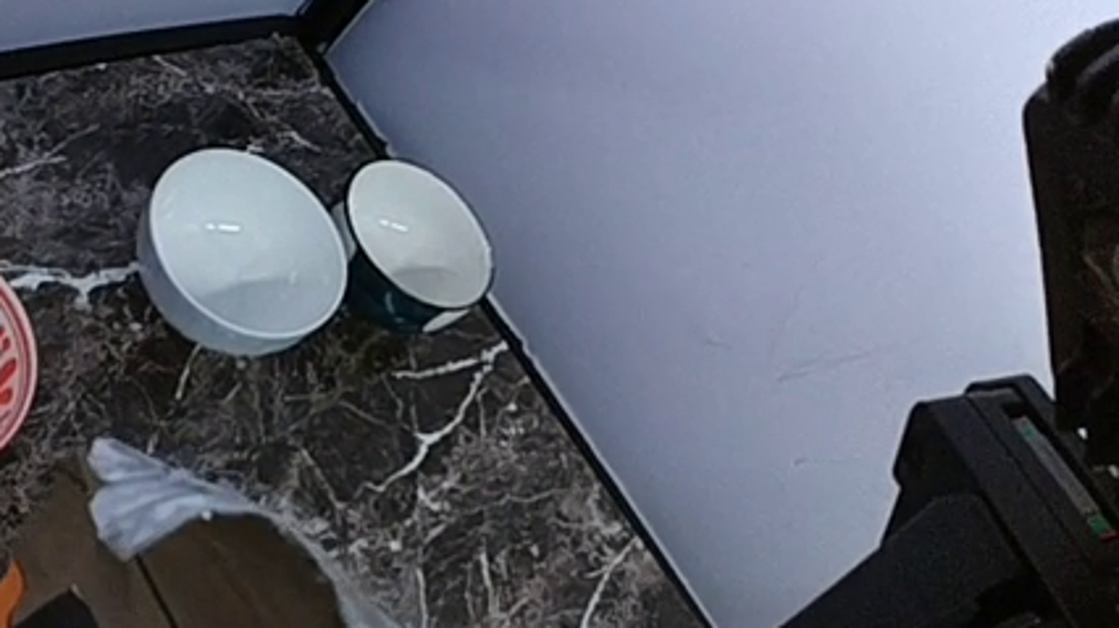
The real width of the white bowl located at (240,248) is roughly 115 millimetres.
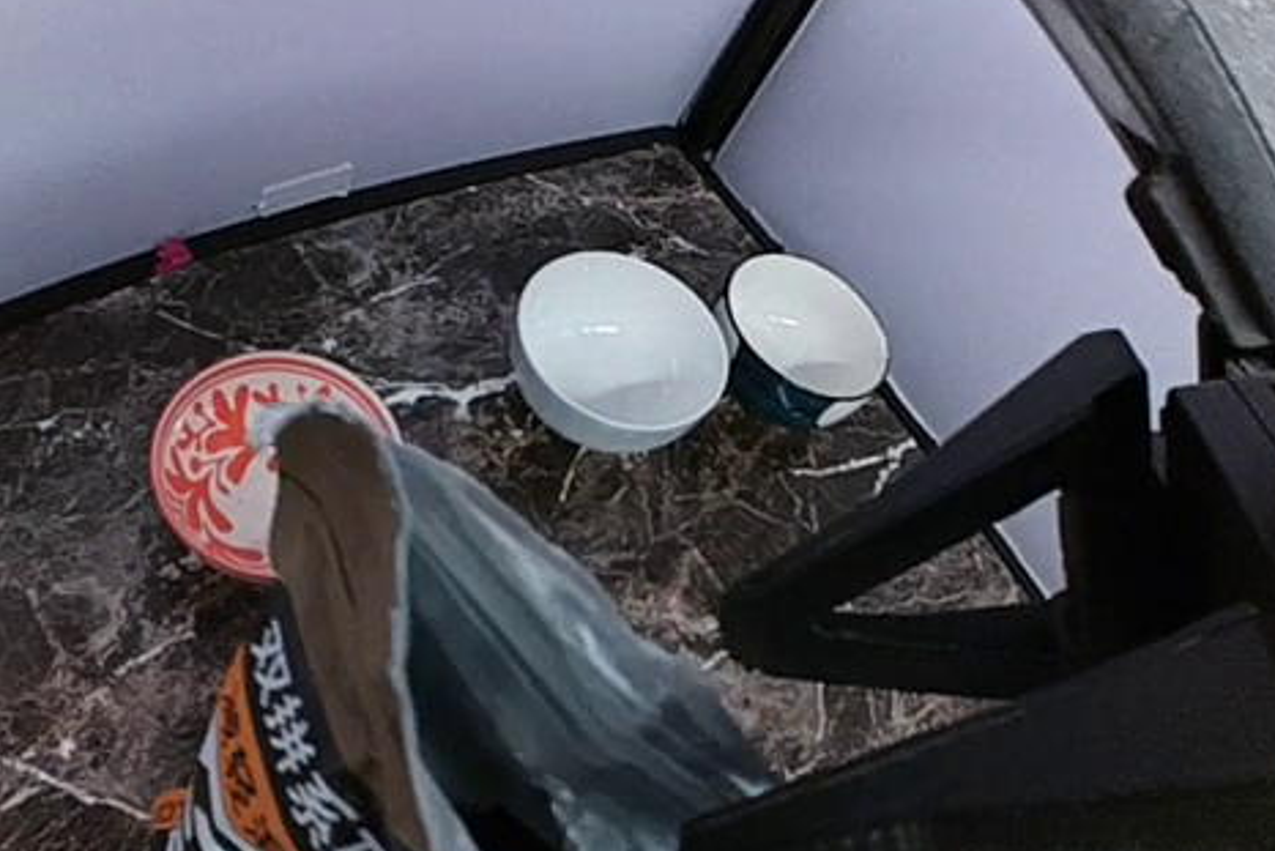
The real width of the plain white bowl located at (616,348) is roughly 114 millimetres.
